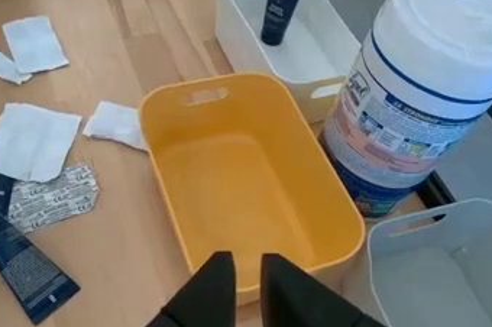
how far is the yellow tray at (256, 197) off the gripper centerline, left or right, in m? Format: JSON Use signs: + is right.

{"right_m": 0.037}

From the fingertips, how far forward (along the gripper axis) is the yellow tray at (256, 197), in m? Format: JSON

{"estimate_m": 0.340}

